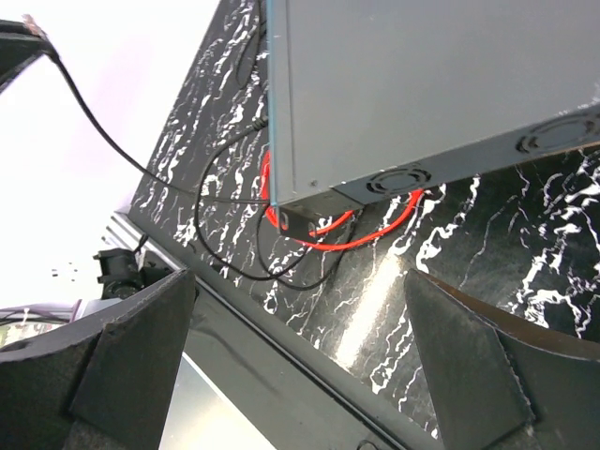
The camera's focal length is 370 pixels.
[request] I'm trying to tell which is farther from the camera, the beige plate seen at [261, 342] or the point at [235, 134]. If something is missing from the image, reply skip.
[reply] skip
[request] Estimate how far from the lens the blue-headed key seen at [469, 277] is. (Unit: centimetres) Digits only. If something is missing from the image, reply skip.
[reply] skip
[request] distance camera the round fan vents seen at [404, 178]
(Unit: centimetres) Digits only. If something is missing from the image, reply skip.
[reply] 20.6
